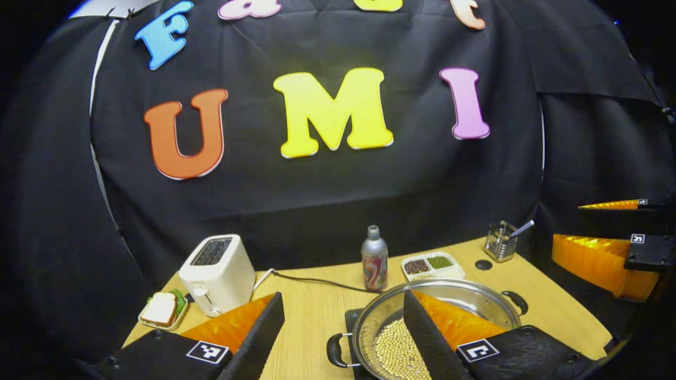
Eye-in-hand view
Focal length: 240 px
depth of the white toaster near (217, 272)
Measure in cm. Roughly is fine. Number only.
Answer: 44
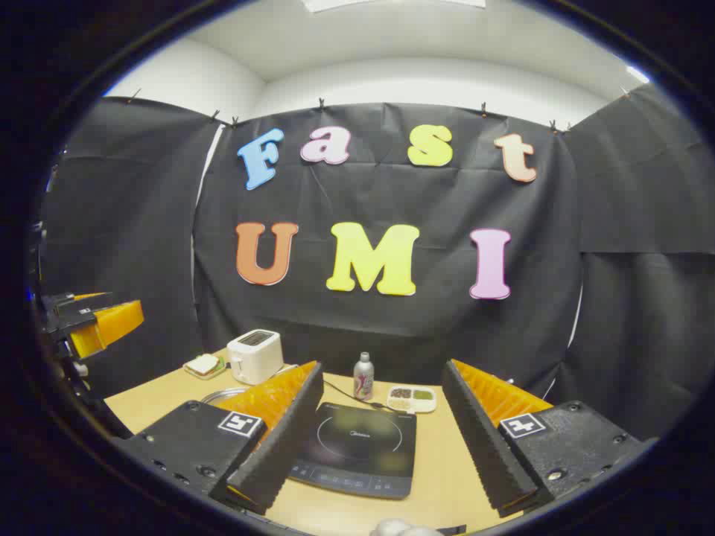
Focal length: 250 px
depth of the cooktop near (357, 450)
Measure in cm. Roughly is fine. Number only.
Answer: 39
